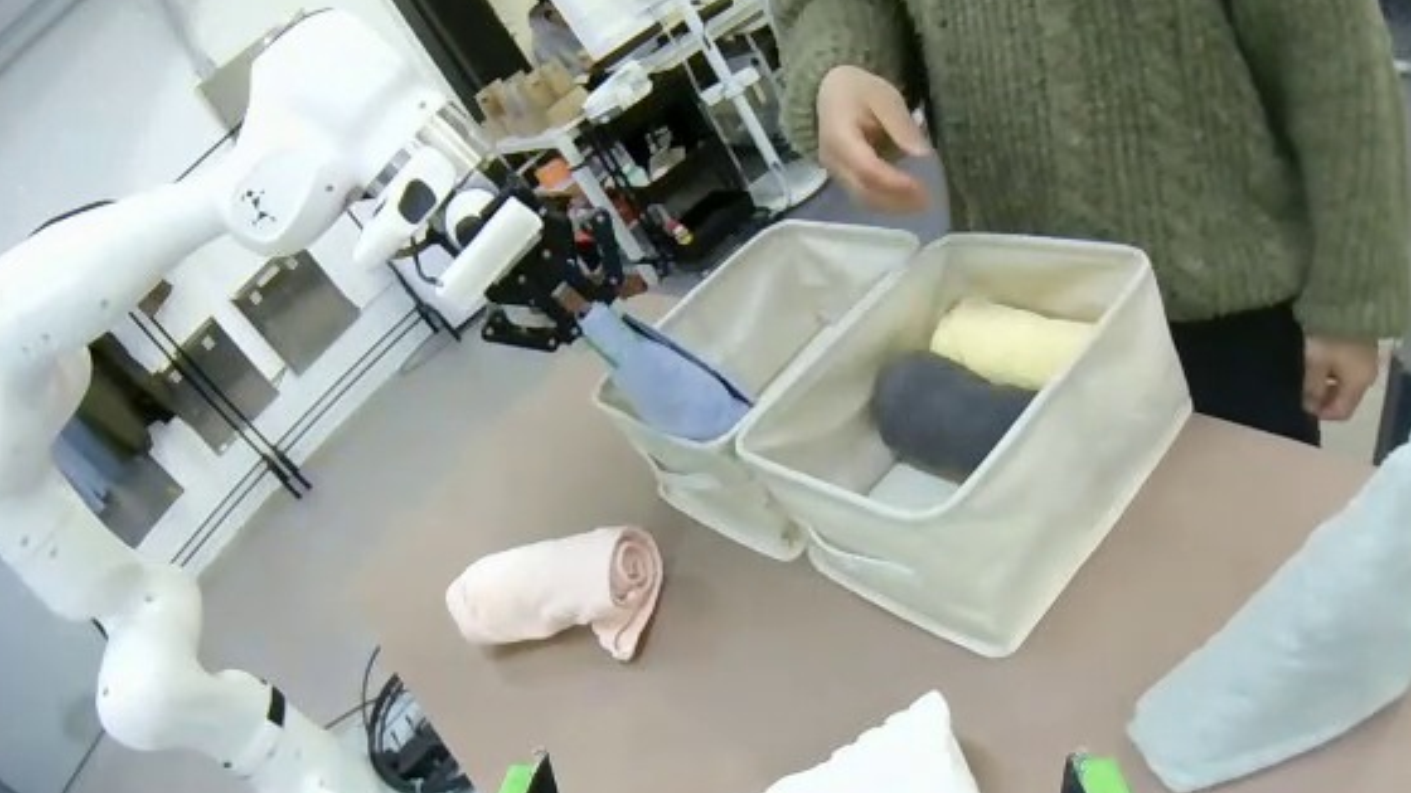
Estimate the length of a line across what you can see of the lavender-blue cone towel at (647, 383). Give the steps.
Actual size ≈ 6.2 cm
Endpoints: (631, 407), (676, 344)
Size in the image = sqrt((676 - 631)^2 + (407 - 344)^2) = 77 px
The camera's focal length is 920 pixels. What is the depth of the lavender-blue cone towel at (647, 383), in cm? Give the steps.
Depth = focal length * actual size / size in the image = 920 * 6.2 / 77 = 74.1 cm
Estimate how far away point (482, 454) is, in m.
1.171
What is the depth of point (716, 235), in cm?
326.4
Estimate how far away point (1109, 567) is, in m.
0.622
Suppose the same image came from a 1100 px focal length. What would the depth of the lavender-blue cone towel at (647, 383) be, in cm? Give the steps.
Depth = focal length * actual size / size in the image = 1100 * 6.2 / 77 = 88.6 cm
